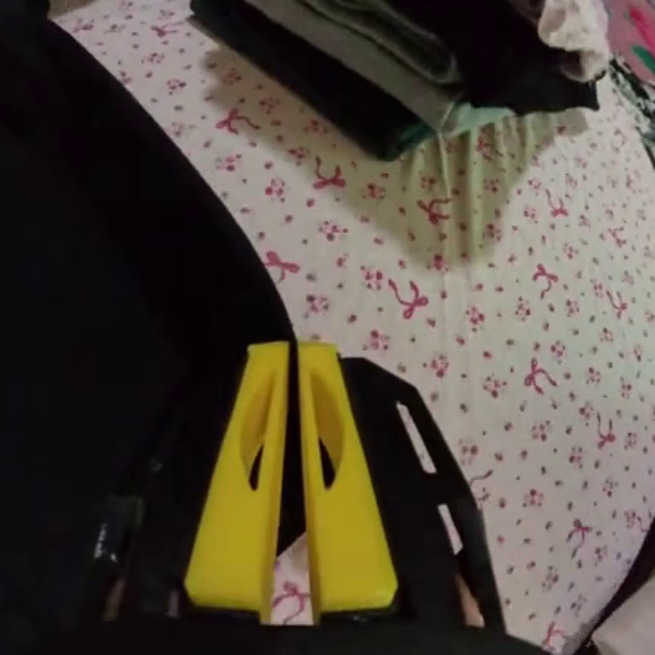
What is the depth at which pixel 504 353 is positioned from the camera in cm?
30.7

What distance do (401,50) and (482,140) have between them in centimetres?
14.9

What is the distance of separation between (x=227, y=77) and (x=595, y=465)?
467 mm

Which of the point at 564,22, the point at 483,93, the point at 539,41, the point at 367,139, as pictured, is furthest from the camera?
the point at 367,139

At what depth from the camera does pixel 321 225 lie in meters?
0.300

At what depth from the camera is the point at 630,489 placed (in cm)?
30.7

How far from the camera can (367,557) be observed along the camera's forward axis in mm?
63

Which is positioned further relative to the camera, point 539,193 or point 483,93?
point 539,193

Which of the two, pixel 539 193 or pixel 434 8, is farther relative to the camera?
pixel 539 193

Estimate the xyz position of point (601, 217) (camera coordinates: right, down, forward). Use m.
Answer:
(0.298, -0.120, 0.386)

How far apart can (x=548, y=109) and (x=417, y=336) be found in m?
0.307

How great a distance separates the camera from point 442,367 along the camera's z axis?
0.291 metres

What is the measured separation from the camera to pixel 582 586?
27.1 cm

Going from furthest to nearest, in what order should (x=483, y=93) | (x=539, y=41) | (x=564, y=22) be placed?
(x=483, y=93)
(x=539, y=41)
(x=564, y=22)

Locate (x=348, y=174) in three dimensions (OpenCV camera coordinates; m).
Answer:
(0.018, -0.123, 0.319)

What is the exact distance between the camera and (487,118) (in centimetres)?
33.4

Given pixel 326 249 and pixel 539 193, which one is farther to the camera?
pixel 539 193

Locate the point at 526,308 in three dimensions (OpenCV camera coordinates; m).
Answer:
(0.167, -0.017, 0.324)

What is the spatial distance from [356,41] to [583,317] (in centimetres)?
29.9

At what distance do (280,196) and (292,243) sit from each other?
4.1 cm

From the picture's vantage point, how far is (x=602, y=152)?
1.393 ft

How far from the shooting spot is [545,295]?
334 millimetres

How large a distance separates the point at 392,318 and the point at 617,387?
0.775ft
